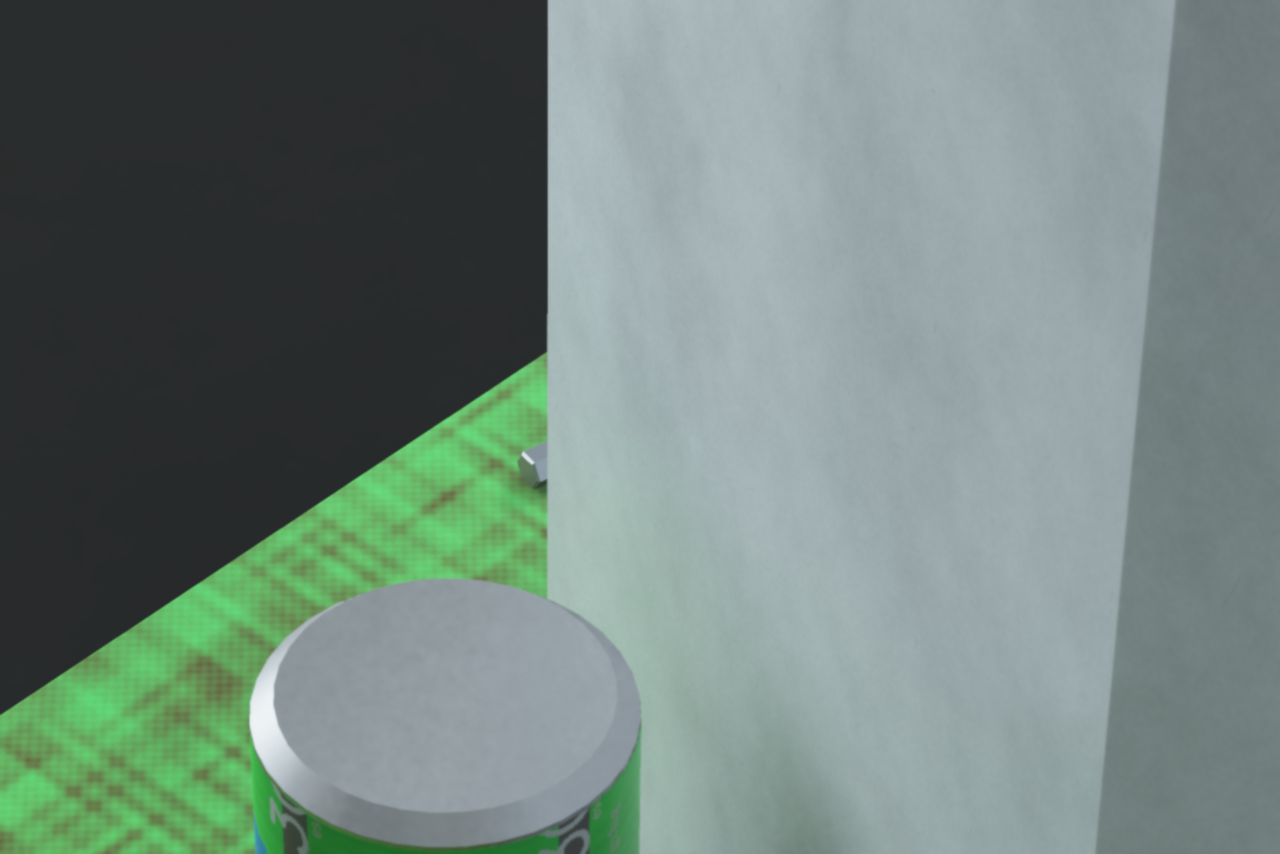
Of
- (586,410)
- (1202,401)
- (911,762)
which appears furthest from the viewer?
(586,410)

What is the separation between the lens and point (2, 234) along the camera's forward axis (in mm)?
2273

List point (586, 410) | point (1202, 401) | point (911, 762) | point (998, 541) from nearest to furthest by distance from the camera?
point (1202, 401), point (998, 541), point (911, 762), point (586, 410)

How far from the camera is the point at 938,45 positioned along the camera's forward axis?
0.758 meters

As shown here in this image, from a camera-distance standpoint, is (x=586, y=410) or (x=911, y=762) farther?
(x=586, y=410)

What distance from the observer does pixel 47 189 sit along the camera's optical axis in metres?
2.298

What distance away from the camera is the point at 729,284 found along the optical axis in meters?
0.878

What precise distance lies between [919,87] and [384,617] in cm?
17.9

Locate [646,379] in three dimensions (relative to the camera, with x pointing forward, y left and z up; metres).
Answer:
(0.937, -0.001, 0.008)

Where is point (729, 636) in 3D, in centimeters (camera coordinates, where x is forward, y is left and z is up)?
(92.3, -1.6, -3.7)

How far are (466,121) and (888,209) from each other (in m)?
1.553

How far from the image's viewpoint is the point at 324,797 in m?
0.873

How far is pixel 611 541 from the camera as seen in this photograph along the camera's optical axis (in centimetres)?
98.2

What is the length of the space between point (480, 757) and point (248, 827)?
0.170m

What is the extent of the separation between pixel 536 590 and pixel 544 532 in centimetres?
1.8

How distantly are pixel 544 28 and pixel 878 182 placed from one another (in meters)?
1.606

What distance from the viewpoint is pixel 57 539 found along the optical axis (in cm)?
212.1

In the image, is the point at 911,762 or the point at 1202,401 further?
the point at 911,762

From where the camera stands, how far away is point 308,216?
2285 millimetres

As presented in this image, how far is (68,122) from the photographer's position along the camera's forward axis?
7.661ft

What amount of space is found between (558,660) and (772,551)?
4.2 centimetres

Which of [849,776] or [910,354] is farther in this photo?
[849,776]

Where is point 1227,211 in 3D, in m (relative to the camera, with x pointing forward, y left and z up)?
(0.657, -0.073, 0.027)
